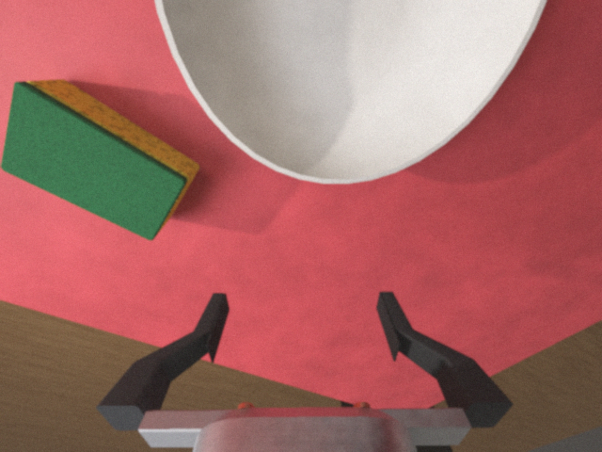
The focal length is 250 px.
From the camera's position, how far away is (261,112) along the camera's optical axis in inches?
6.03

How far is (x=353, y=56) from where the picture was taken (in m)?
0.151

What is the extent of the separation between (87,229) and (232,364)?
0.238m

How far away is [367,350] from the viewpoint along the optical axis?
329 millimetres

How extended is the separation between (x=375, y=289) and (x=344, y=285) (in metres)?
0.035

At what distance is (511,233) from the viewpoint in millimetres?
233

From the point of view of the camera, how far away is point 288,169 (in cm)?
15.0

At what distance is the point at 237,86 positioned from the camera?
0.474 feet

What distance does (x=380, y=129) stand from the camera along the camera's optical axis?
16.3 centimetres

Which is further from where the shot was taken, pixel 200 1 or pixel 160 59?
pixel 160 59

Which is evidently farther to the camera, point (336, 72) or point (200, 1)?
point (336, 72)

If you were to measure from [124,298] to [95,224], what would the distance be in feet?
0.296

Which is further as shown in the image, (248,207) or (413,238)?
(413,238)

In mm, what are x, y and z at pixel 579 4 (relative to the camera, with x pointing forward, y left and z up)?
(145, -162, 129)

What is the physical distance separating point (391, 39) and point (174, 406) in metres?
2.652

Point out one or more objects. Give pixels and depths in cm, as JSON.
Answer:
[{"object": "bowl", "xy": [344, 75], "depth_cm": 15.6}, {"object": "sponge", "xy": [93, 156], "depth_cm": 14.9}]

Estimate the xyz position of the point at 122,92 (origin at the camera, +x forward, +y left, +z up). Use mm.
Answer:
(160, 114, 85)

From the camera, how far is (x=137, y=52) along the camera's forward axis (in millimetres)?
149
